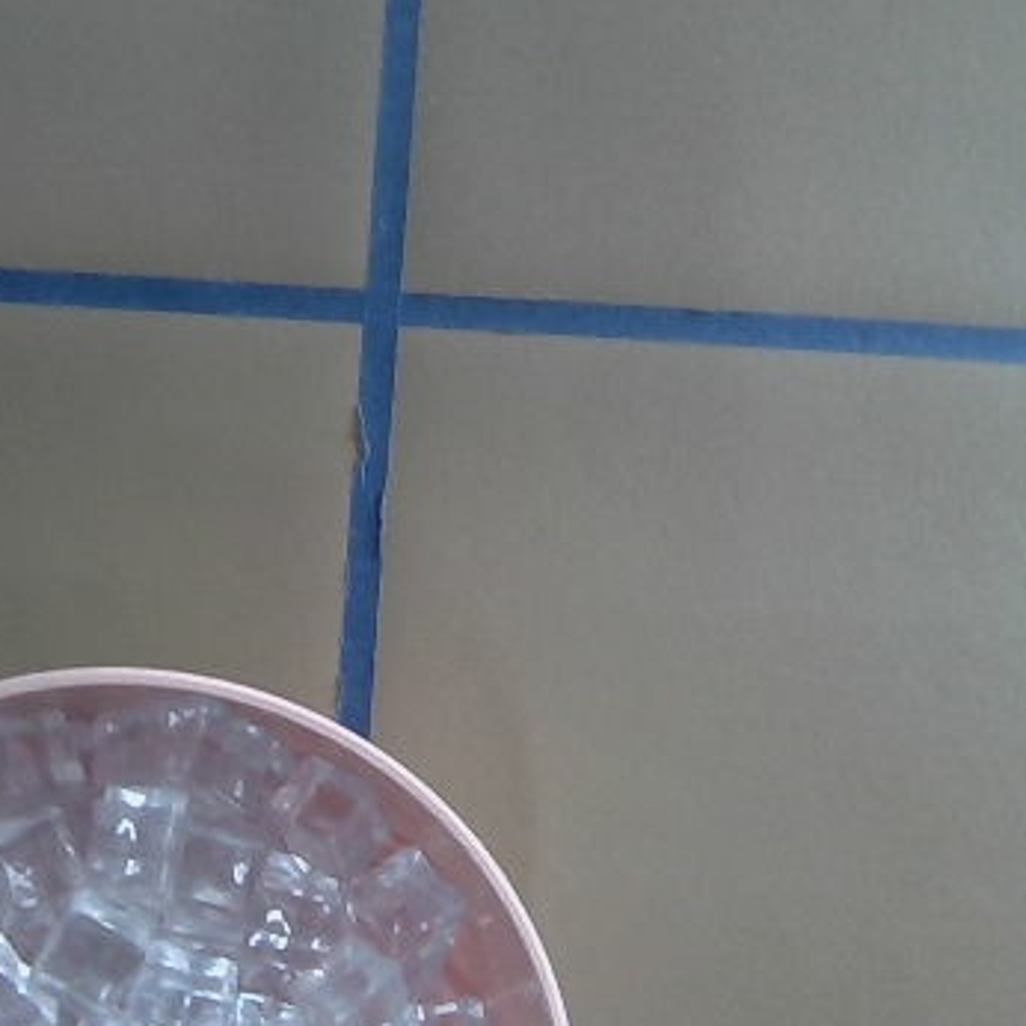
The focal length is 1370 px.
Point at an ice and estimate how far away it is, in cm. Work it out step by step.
Pixel: (404, 905)
Edge pixels: (374, 870), (447, 956)
Size in the image = sqrt((447 - 374)^2 + (956 - 870)^2) = 113 px
True size ≈ 2.8 cm
Distance = focal length * true size / size in the image = 1370 * 2.8 / 113 = 33.9 cm
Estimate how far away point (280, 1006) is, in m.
0.335
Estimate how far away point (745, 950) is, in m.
0.395
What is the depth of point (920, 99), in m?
0.391
